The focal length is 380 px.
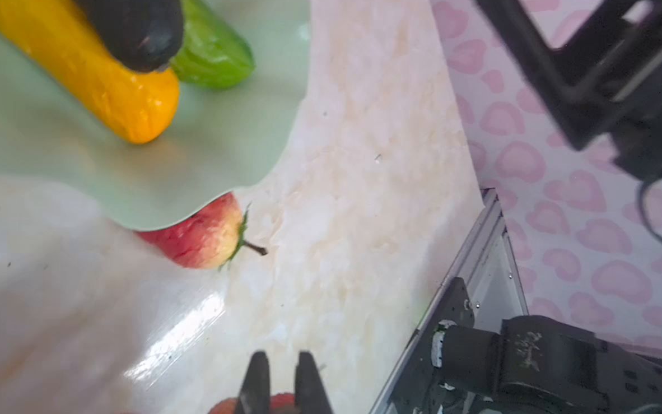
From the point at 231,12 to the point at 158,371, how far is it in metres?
0.225

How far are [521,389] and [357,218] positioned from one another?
20.5 cm

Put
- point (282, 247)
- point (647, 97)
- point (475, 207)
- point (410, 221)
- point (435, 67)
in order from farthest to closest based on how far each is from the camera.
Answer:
point (475, 207)
point (435, 67)
point (410, 221)
point (282, 247)
point (647, 97)

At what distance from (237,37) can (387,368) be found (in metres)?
0.340

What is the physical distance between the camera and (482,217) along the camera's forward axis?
657mm

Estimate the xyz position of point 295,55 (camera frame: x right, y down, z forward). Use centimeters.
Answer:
(-2.5, -9.9, 25.1)

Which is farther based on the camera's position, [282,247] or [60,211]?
[282,247]

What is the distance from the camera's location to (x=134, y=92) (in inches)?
6.92

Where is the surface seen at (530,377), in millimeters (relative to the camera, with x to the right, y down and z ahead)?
(176, 141, 389)

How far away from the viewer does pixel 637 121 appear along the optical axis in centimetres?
16.3

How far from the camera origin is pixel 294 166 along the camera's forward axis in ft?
1.066

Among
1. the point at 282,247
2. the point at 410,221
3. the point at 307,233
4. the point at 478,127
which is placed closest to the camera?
the point at 282,247

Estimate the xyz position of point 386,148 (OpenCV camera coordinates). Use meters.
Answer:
(0.060, -0.064, 0.441)

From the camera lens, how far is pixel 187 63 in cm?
20.7

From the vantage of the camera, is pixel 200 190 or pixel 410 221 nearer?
pixel 200 190

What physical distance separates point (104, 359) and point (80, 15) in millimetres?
169

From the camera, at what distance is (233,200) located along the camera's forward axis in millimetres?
223

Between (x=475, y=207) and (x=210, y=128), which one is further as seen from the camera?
(x=475, y=207)

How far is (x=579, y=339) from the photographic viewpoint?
15.85 inches

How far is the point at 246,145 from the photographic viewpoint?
223 mm

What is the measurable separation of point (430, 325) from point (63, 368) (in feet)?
1.276

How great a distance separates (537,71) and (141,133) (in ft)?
0.626

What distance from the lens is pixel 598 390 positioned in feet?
1.234
